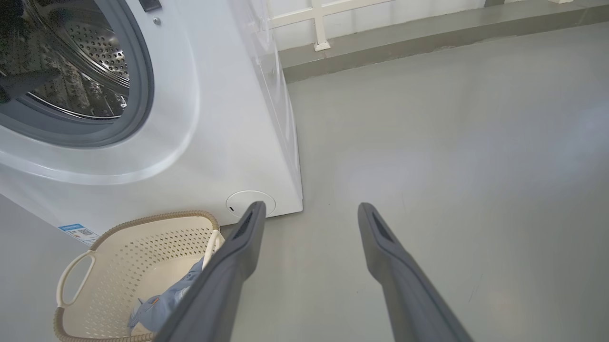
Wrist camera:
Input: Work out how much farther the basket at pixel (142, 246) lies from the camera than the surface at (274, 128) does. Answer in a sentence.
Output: From the camera, the basket at pixel (142, 246) is more distant than the surface at (274, 128) by 13.1 cm.
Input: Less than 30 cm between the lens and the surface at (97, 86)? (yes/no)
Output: No.
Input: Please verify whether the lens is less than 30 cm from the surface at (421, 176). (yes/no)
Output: No.
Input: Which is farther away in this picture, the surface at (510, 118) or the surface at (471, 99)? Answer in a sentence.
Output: Of the surface at (510, 118) and the surface at (471, 99), the more distant from the viewpoint is the surface at (471, 99).
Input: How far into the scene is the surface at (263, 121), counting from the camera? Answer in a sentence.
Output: The surface at (263, 121) appears at a camera distance of 35.0 cm.
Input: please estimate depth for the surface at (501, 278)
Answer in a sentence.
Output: The surface at (501, 278) lies at roughly 37.0 cm from the camera.
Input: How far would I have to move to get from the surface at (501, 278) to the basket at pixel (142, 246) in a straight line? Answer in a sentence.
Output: The vector from the surface at (501, 278) to the basket at pixel (142, 246) has a length of 68.1 cm.
